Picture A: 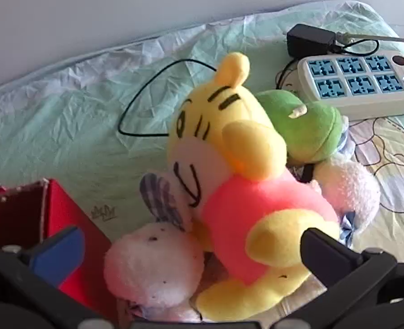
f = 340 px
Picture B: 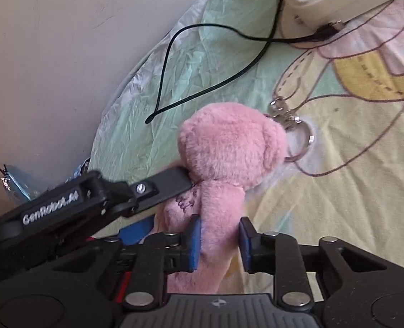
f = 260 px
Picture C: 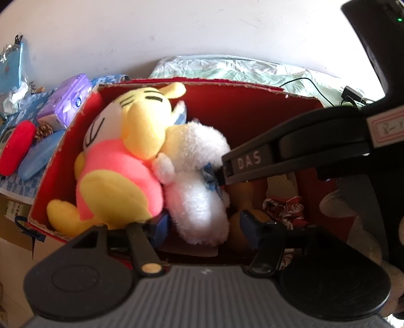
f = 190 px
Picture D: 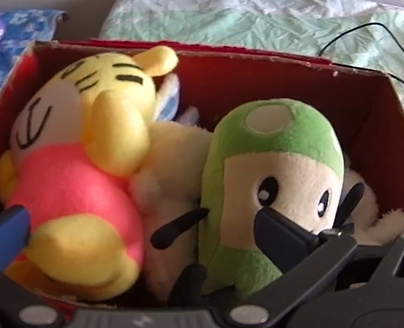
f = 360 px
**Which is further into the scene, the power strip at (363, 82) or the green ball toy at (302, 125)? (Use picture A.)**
The power strip, by depth.

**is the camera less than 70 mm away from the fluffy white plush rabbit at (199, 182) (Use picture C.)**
no

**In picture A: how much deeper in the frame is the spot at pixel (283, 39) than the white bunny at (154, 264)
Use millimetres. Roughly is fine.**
About 258 mm further away.

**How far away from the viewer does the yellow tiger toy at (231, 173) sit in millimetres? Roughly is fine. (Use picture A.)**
218 mm from the camera.

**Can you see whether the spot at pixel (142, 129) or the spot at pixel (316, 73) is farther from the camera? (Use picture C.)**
Probably the spot at pixel (316, 73).

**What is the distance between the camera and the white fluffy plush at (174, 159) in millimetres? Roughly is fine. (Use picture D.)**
The white fluffy plush at (174, 159) sits about 203 mm away.

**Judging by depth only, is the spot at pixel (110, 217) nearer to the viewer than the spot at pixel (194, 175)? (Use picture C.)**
yes

